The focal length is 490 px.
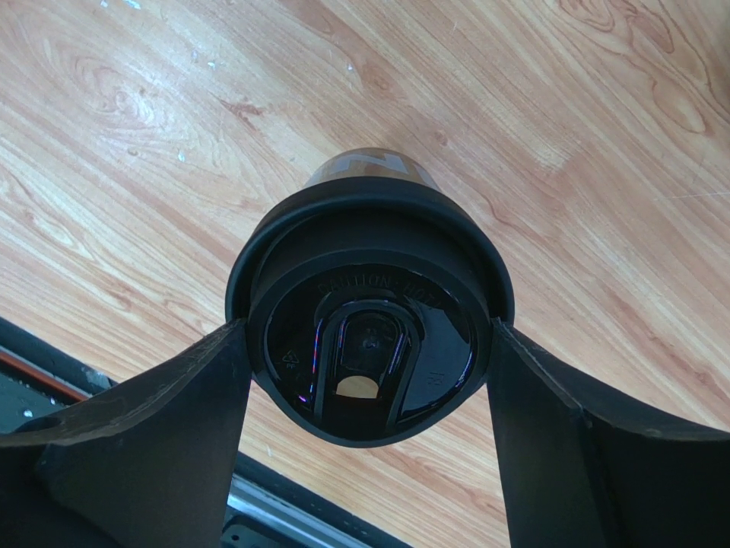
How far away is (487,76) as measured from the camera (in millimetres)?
270

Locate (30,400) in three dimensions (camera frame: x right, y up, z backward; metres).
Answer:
(-0.233, -0.088, -0.339)

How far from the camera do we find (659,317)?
0.334 m

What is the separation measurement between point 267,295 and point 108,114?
0.663ft

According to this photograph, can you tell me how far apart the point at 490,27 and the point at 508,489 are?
0.237m

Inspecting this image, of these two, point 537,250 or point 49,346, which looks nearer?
point 537,250

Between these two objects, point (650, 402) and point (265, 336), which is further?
point (650, 402)

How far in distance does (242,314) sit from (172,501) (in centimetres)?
7.4

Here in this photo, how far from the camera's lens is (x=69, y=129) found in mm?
272

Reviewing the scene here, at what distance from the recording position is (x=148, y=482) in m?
0.074

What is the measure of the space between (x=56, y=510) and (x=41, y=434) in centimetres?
1.1

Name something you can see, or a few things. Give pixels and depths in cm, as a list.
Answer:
- takeout coffee (371, 308): 13.8 cm

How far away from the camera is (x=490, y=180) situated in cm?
29.3

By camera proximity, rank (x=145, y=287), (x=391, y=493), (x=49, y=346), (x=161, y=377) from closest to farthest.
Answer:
(x=161, y=377) < (x=145, y=287) < (x=49, y=346) < (x=391, y=493)

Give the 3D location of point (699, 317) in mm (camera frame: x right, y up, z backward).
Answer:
(231, -30, -335)

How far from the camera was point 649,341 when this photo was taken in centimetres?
34.2

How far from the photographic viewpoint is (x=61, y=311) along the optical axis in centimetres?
31.5

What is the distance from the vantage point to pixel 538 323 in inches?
13.07
